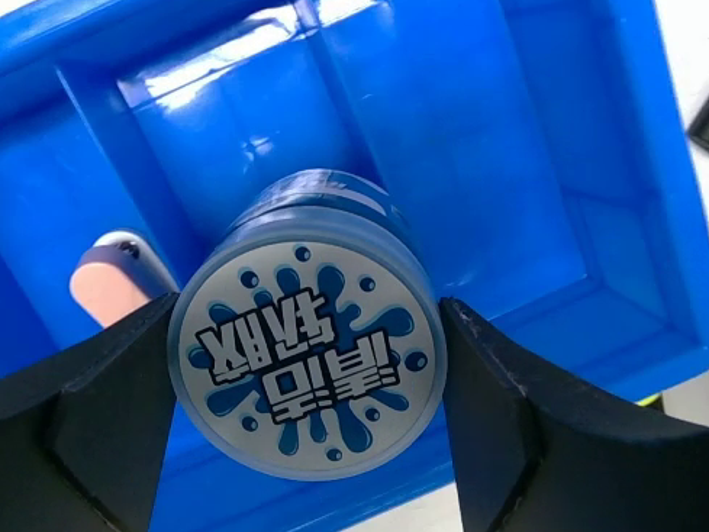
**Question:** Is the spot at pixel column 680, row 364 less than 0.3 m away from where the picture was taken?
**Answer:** yes

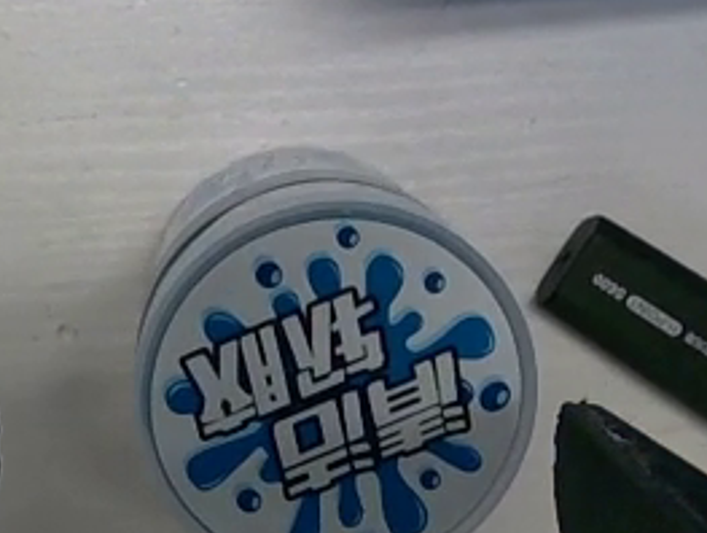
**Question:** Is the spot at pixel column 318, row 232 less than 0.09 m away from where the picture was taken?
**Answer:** no

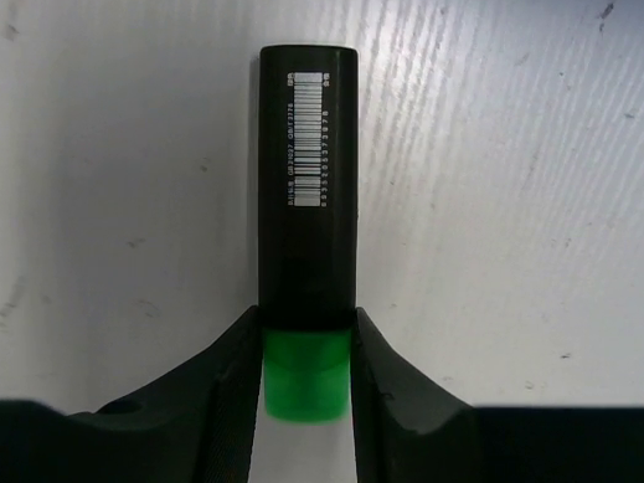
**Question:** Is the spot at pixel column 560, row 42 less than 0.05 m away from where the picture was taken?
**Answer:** no

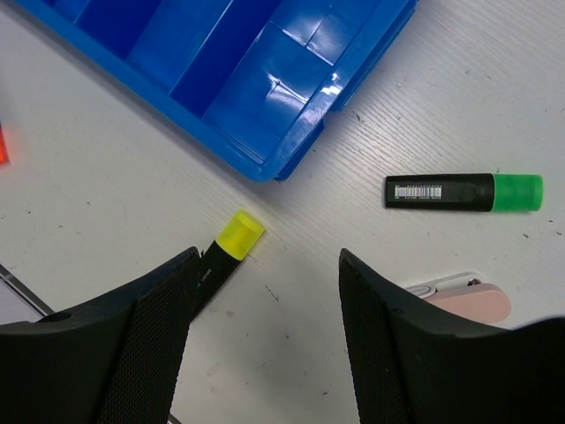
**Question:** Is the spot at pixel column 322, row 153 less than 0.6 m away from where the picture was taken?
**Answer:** yes

